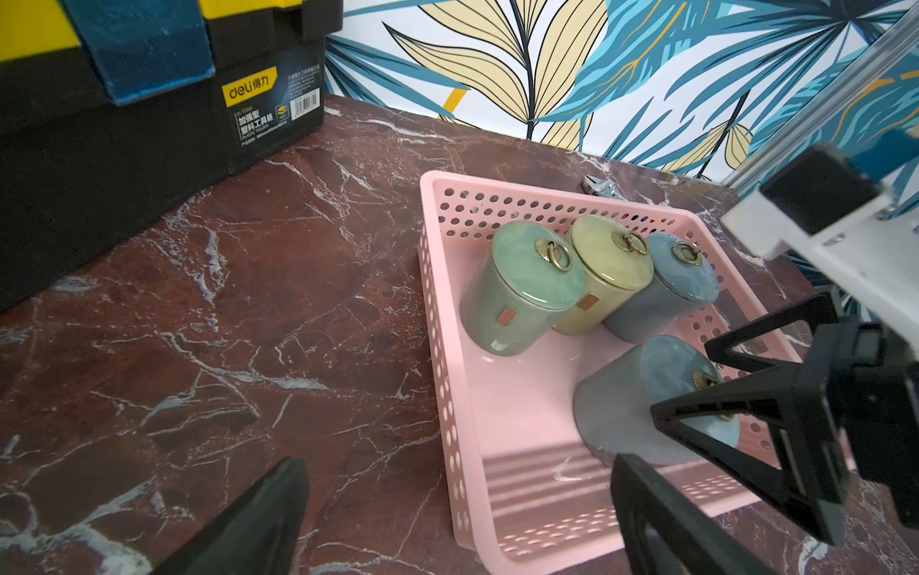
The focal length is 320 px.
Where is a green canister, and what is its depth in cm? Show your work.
Location: (528, 284)
Endpoints: (480, 270), (562, 314)
Size in the image = √((562 - 480)² + (314 - 270)²) = 93 px
Actual size ≈ 6.8 cm
Depth = focal length · actual size / size in the image = 320 · 6.8 / 93 = 23.4 cm
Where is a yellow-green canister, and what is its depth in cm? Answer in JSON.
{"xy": [610, 250], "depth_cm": 27.2}
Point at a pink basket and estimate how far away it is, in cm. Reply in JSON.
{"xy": [531, 504], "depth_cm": 23.5}
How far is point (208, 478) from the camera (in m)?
0.189
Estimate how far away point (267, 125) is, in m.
0.304
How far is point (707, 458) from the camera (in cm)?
17.9
